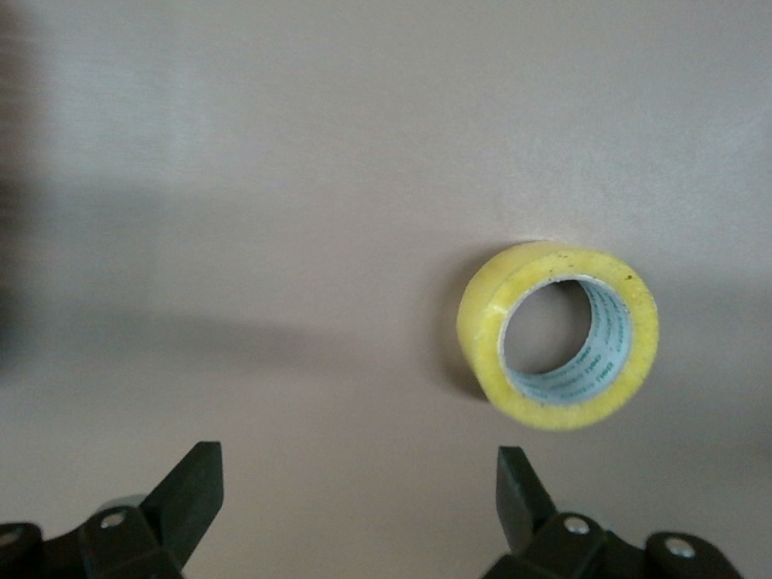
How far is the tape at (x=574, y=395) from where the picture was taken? 0.290 m.
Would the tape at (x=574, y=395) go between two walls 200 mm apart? Yes.
